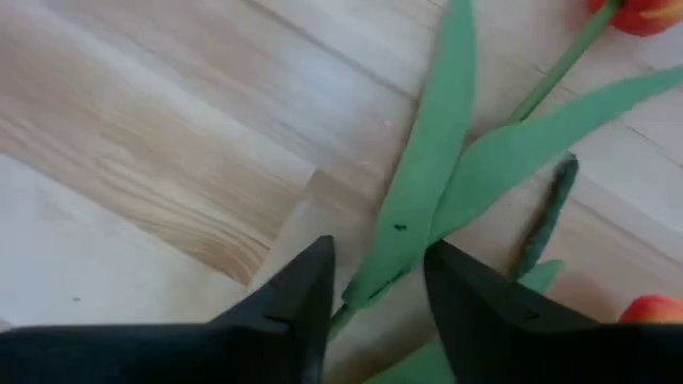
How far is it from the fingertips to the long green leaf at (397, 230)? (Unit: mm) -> I'd put it at 12 millimetres.
